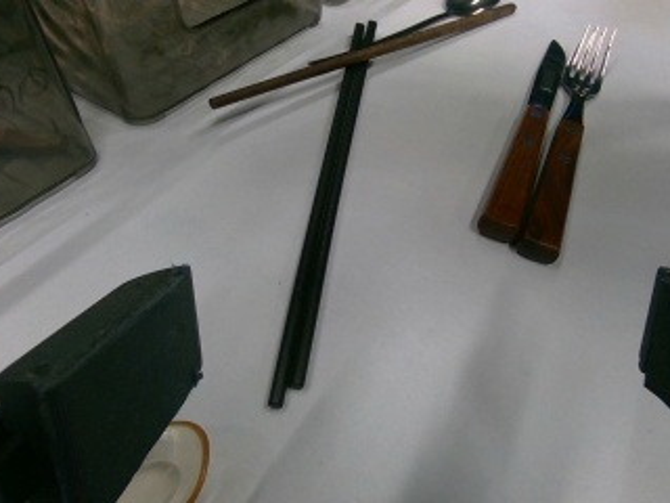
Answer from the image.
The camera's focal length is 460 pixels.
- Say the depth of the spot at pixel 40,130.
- Approx. 17 cm
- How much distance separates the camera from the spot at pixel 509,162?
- Approx. 20 cm
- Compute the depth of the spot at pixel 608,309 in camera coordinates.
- Approx. 16 cm
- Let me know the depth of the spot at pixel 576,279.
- Approx. 17 cm
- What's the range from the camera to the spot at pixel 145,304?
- Approx. 7 cm
